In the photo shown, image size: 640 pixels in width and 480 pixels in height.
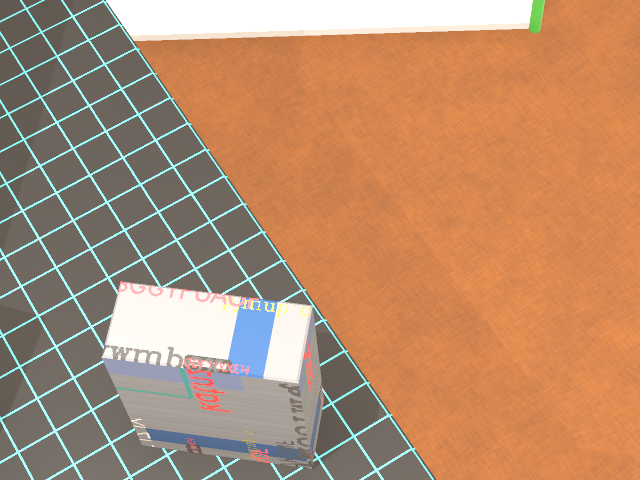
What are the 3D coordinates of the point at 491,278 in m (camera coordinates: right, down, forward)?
(0.196, 0.044, 1.568)

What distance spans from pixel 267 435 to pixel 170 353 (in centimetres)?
6.6

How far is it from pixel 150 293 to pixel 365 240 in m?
1.11

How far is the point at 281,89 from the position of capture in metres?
1.71

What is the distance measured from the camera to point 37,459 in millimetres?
560

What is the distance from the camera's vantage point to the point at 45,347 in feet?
1.92

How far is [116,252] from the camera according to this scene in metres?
0.60

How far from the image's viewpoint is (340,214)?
1.62 meters

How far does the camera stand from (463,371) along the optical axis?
151.5cm

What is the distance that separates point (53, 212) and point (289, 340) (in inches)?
7.10

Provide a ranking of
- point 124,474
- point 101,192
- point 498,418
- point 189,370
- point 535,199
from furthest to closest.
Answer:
point 535,199 → point 498,418 → point 101,192 → point 124,474 → point 189,370

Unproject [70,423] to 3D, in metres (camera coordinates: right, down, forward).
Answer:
(-0.103, 0.076, 0.567)

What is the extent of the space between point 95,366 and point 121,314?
0.10 m

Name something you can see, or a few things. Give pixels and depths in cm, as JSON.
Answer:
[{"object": "box", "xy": [217, 373], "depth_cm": 47.7}]

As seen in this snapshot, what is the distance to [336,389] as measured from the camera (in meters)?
0.57

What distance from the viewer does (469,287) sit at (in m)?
1.56

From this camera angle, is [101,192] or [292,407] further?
[101,192]

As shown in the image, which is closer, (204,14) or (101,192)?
(101,192)
